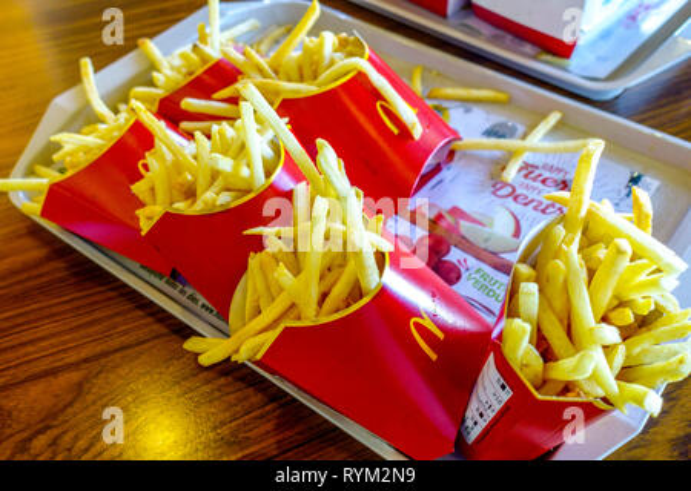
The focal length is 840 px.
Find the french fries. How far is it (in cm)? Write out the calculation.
Pixel: (304, 276)
Opposite edges: (215, 362), (360, 194)
Size in the image = sqrt((360 - 215)^2 + (362 - 194)^2) = 222 px
True size: about 10.7 cm
Distance from the camera = focal length * true size / size in the image = 840 * 10.7 / 222 = 40.5 cm
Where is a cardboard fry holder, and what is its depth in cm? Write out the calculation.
Pixel: (392, 359)
Opposite edges: (263, 356), (481, 359)
Size in the image = sqrt((481 - 263)^2 + (359 - 356)^2) = 218 px
True size: about 10.7 cm
Distance from the camera = focal length * true size / size in the image = 840 * 10.7 / 218 = 41.2 cm
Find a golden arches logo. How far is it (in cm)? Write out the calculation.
Pixel: (430, 329)
Opposite edges: (419, 312), (435, 361)
Size in the image = sqrt((435 - 419)^2 + (361 - 312)^2) = 52 px
True size: about 2.5 cm
Distance from the camera = focal length * true size / size in the image = 840 * 2.5 / 52 = 40.4 cm
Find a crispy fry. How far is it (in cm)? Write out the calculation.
Pixel: (284, 135)
Opposite edges: (244, 83), (321, 192)
Size in the image = sqrt((321 - 244)^2 + (192 - 83)^2) = 133 px
True size: about 6.6 cm
Distance from the camera = focal length * true size / size in the image = 840 * 6.6 / 133 = 41.7 cm
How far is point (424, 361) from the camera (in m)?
0.410
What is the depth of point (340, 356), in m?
0.413
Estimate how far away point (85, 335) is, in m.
0.521
